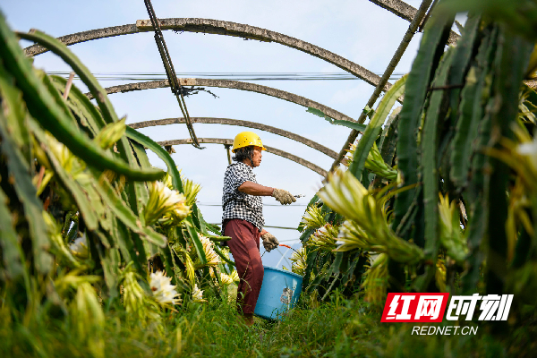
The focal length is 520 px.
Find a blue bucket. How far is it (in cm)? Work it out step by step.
Location: (277, 293)
Edge pixels: (262, 317), (290, 271)
Size in the image = √((290 - 262)² + (317 - 271)²) = 54 px
Actual size ≈ 41.8 cm
Depth = focal length × actual size / size in the image = 520 × 41.8 / 54 = 402.5 cm
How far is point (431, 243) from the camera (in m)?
2.10
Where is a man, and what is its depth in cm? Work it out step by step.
Location: (247, 217)
Edge pixels: (245, 132), (249, 325)
Size in the image = √((249 - 245)² + (325 - 132)²) = 193 px
Actual size ≈ 161.4 cm
Depth = focal length × actual size / size in the image = 520 × 161.4 / 193 = 434.9 cm
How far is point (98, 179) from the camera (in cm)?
226.6
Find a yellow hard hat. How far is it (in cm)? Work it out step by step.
Location: (247, 140)
Edge pixels: (233, 141), (260, 140)
Size in the image = √((260 - 233)² + (141 - 140)²) = 27 px
Actual size ≈ 25.1 cm
Depth = focal length × actual size / size in the image = 520 × 25.1 / 27 = 483.4 cm
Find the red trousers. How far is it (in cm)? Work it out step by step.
Location: (246, 261)
Edge pixels: (241, 219), (251, 312)
Size in the image = √((251 - 241)² + (312 - 219)²) = 94 px
Actual size ≈ 75.7 cm
Depth = focal length × actual size / size in the image = 520 × 75.7 / 94 = 418.8 cm
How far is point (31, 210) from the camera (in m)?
1.96
